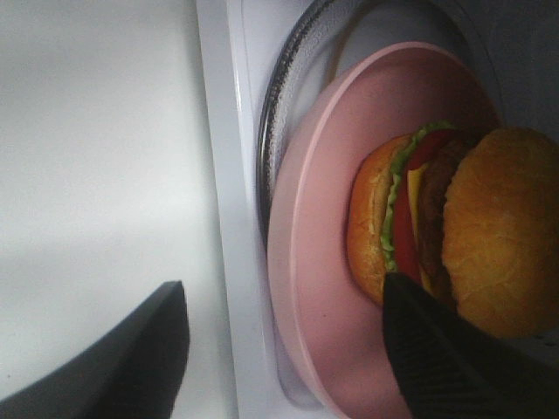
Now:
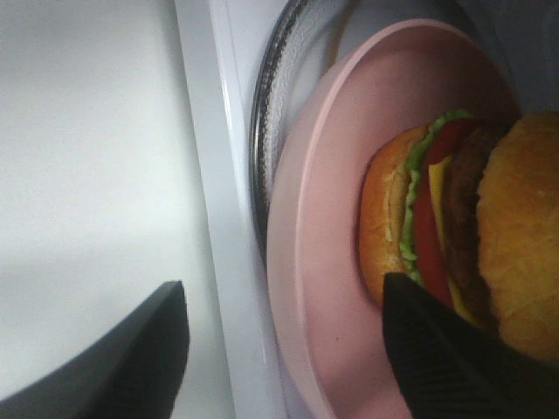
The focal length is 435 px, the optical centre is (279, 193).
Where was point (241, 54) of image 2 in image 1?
[253, 70]
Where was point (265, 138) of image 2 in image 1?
[271, 142]
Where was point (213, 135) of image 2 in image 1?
[226, 138]
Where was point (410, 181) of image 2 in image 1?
[392, 183]
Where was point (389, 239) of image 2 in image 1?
[372, 232]
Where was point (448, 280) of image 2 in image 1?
[420, 268]
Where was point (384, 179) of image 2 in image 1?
[371, 181]
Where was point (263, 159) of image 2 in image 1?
[268, 160]
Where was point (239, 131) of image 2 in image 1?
[249, 136]
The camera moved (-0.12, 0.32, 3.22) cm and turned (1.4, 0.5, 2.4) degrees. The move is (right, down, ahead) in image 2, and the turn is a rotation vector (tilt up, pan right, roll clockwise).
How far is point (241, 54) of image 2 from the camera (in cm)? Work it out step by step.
Same point in image 1: (253, 70)
Lens distortion: small
With the camera's turn undone = (253, 70) rotated by (-1.4, -0.5, -2.4) degrees = (244, 83)
Shift in y = 83 - 54 = 29 px
Pixels from centre = 83 - 193 = -110 px
Depth = (focal length × move down - pixels from centre × move ahead) / shift = (435 × 0.32 - (-110) × 3.22) / 29 = (139.2 - (-354.2)) / 29 = 493.4 / 29 = 17.0 cm
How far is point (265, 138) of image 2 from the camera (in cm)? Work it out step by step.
Same point in image 1: (271, 142)
Lens distortion: small
With the camera's turn undone = (271, 142) rotated by (-1.4, -0.5, -2.4) degrees = (265, 153)
Shift in y = 153 - 138 = 15 px
Pixels from centre = 153 - 193 = -40 px
Depth = (focal length × move down - pixels from centre × move ahead) / shift = (435 × 0.32 - (-40) × 3.22) / 15 = (139.2 - (-128.8)) / 15 = 268 / 15 = 17.9 cm
